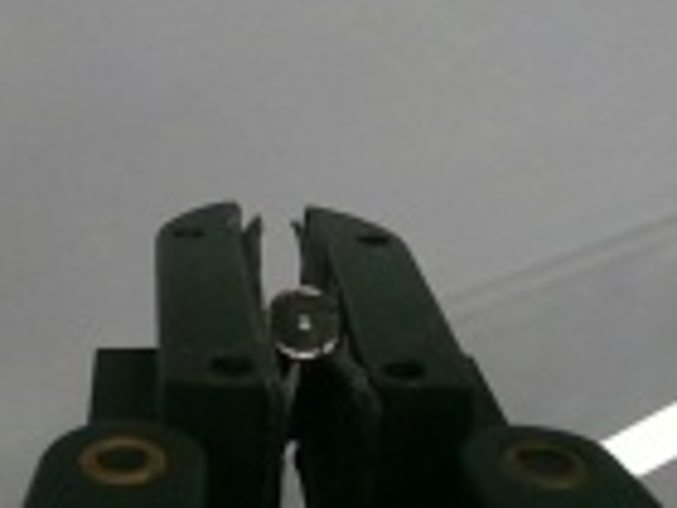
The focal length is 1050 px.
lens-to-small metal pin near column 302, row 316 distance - 9.3 cm
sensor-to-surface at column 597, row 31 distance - 18.2 cm
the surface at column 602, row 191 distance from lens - 17.2 cm
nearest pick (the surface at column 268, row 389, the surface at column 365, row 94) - The surface at column 268, row 389
